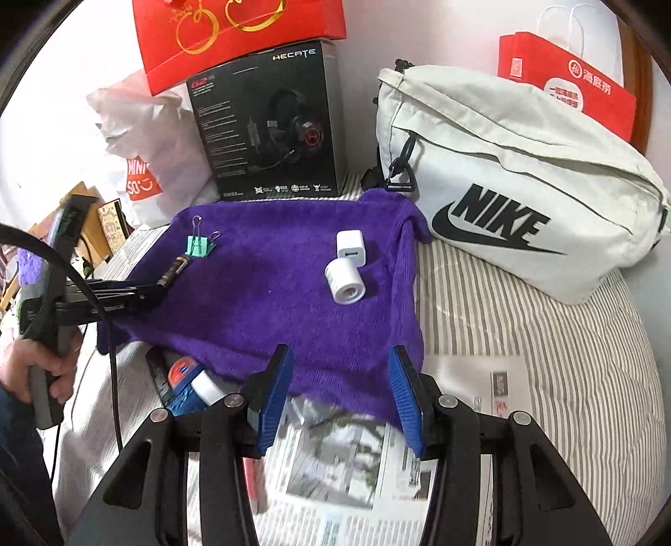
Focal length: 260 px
How much distance separates the camera from the white Nike bag near (516, 185)?
7.0 in
From where this photo was taken, how far away is the white charger cube near (351, 248)?
9.7 in
How much distance separates the camera from the purple towel near (285, 303)?
9.5 in
Where along the depth axis is the teal binder clip near (198, 247), counting from the camera?
11.9 in
Of the dark gold-patterned tube near (175, 269) and the white tape roll near (344, 282), which sits deeper in the scene?
the dark gold-patterned tube
Is the black headset box near (273, 125) less than 9 in away from where the picture was taken? (yes/no)
no
Is the spot at pixel (148, 171) further back in the scene than the spot at pixel (463, 379)? (yes/no)
yes
